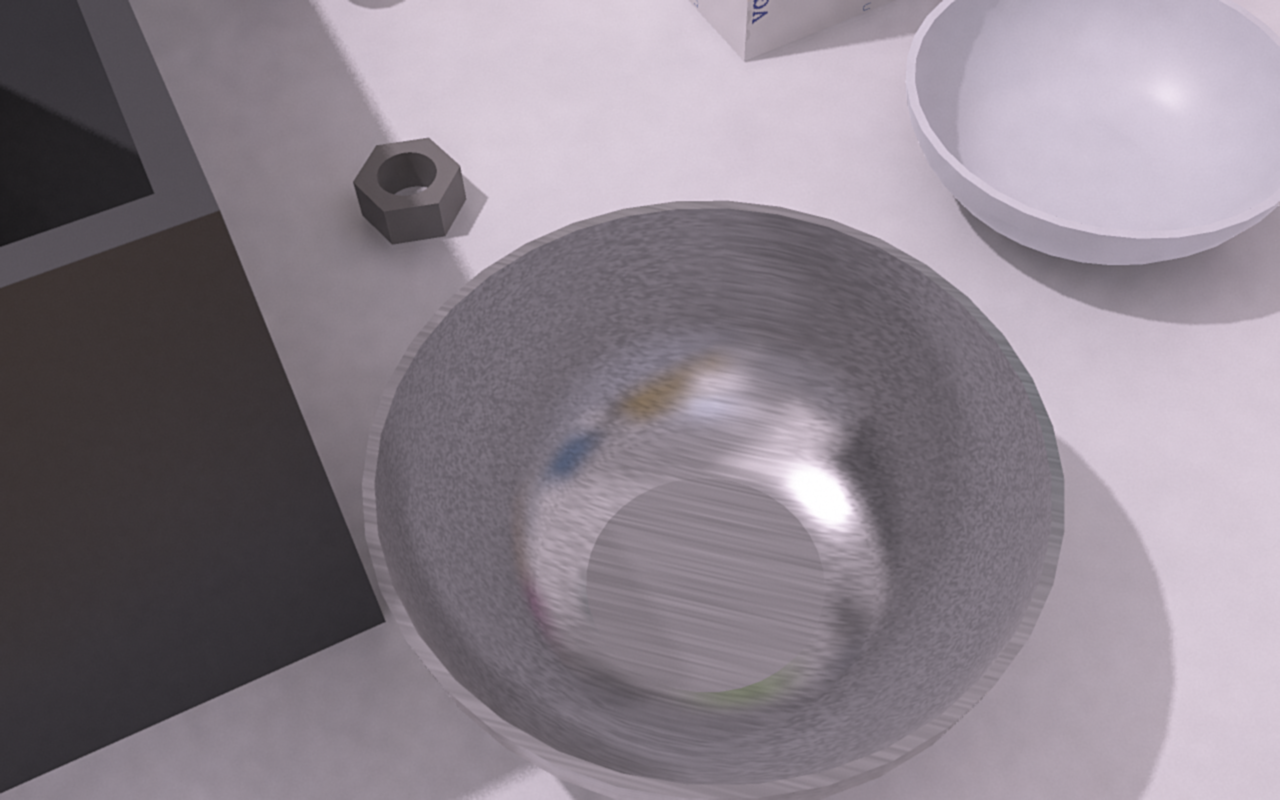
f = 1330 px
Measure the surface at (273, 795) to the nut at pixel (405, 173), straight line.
approx. 0.220 metres
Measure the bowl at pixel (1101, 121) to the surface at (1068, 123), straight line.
approx. 0.012 metres
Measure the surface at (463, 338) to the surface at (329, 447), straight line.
approx. 0.076 metres
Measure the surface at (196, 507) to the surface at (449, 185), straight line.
approx. 0.185 metres
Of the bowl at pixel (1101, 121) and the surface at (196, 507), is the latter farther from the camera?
no
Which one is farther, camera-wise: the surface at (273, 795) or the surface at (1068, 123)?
the surface at (1068, 123)
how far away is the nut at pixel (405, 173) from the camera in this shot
approx. 0.470 metres
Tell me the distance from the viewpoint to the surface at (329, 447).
approx. 0.413 metres
